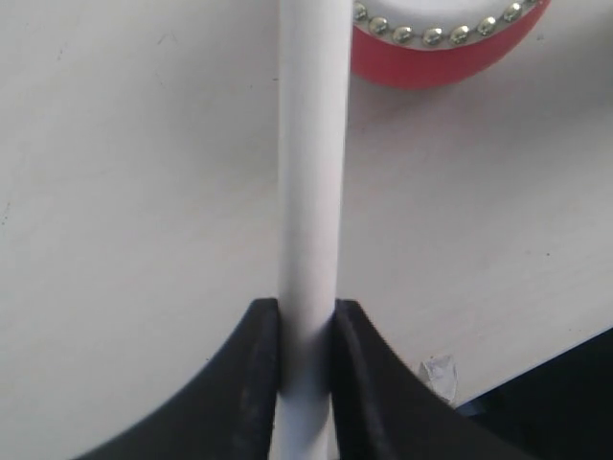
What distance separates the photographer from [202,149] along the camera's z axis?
0.323 metres

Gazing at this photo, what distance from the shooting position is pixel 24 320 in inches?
13.48

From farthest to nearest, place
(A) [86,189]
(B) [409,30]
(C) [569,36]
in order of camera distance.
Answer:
1. (A) [86,189]
2. (C) [569,36]
3. (B) [409,30]

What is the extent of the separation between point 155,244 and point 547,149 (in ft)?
0.871

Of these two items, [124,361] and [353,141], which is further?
[124,361]

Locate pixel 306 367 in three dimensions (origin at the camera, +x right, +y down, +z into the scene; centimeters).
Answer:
(0.0, 3.6, 10.6)

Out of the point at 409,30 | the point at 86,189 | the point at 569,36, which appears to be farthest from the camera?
the point at 86,189

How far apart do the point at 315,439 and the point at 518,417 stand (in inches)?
10.19

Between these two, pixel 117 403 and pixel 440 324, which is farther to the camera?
pixel 117 403

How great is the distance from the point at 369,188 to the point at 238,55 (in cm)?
12.5

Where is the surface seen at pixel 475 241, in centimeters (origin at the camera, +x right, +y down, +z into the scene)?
(11.0, 2.1, 30.6)

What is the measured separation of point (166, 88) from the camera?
12.77 inches

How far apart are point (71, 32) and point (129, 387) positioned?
25.1cm

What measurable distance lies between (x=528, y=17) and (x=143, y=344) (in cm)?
30.5

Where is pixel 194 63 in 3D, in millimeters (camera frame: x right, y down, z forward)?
(-75, -98, 322)

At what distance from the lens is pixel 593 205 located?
0.977 ft

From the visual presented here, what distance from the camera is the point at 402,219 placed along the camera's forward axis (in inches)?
12.20

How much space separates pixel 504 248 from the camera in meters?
0.304

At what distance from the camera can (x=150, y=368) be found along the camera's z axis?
334 millimetres

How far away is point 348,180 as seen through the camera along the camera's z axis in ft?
1.026

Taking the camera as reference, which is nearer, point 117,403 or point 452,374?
point 452,374

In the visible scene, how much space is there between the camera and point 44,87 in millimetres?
333

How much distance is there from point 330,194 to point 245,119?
23.6cm
